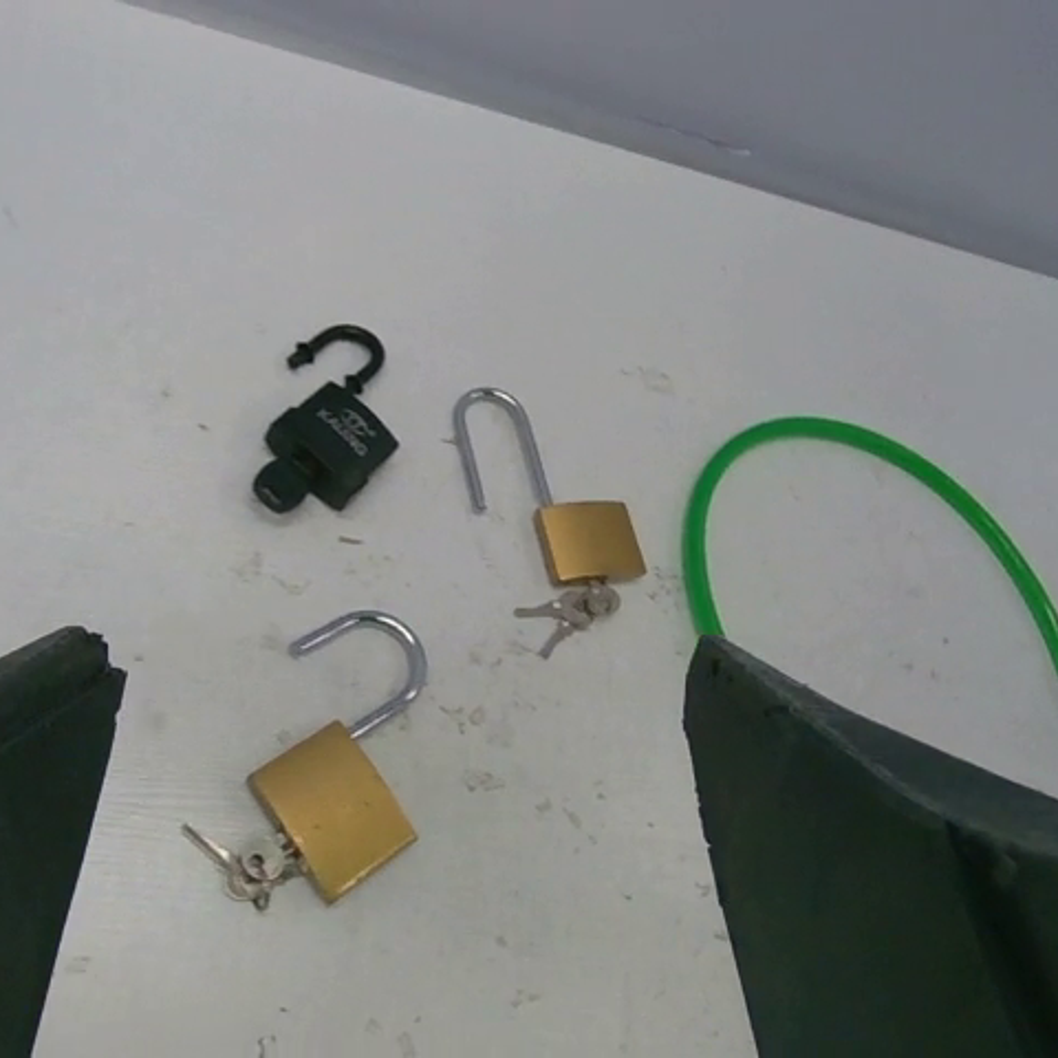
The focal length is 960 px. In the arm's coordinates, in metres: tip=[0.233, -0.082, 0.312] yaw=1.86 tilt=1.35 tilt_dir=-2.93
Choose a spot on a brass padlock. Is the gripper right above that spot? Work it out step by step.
Brass padlock: at (329, 803)
Where the gripper would land: (186, 872)
Gap right in the picture ~ 0.057 m
Gap up in the picture ~ 0.030 m
Picture right, in the arm's axes = (cos(yaw), sin(yaw)) = (cos(1.86), sin(1.86)) = (-0.285, 0.958)
Picture up, in the arm's axes = (-sin(yaw), cos(yaw)) = (-0.958, -0.285)
Move = gap right * picture right + gap up * picture up = 0.057 * (-0.285, 0.958) + 0.030 * (-0.958, -0.285) = (-0.045, 0.046) m
Goal = tip + move = (0.233, -0.082) + (-0.045, 0.046) = (0.188, -0.036) m
Distance to move = sqrt((-0.045)**2 + 0.046**2) = 0.064 m
Lined up (within 0.02 m)? 0.064 >= 0.02, so no
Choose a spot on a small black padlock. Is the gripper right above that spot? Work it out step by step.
Small black padlock: at (329, 439)
Where the gripper would land: (186, 872)
Gap right in the picture ~ 0.044 m
Gap up in the picture ~ 0.210 m
Picture right, in the arm's axes = (cos(yaw), sin(yaw)) = (cos(1.86), sin(1.86)) = (-0.285, 0.958)
Picture up, in the arm's axes = (-sin(yaw), cos(yaw)) = (-0.958, -0.285)
Move = gap right * picture right + gap up * picture up = 0.044 * (-0.285, 0.958) + 0.210 * (-0.958, -0.285) = (-0.214, -0.018) m
Goal = tip + move = (0.233, -0.082) + (-0.214, -0.018) = (0.019, -0.100) m
Distance to move = sqrt((-0.214)**2 + (-0.018)**2) = 0.215 m
Lined up (within 0.02 m)? 0.215 >= 0.02, so no
